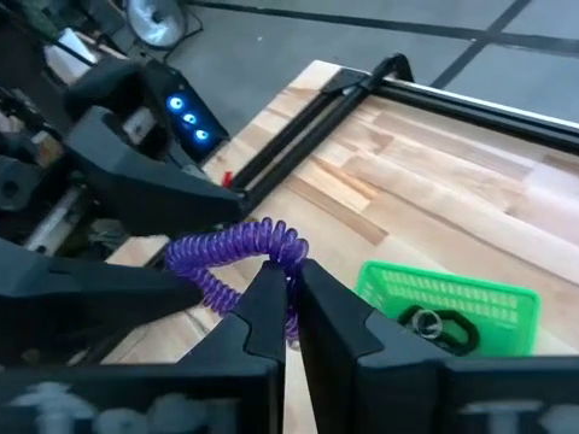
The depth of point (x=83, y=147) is 15 centimeters.
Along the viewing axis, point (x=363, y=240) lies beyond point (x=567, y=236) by 10 centimeters.
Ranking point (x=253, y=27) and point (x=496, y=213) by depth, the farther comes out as point (x=253, y=27).
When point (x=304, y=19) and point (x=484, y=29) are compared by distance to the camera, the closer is point (x=484, y=29).
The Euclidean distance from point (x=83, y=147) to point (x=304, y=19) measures 302 centimeters.
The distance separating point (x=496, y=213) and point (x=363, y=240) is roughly 15 centimeters.
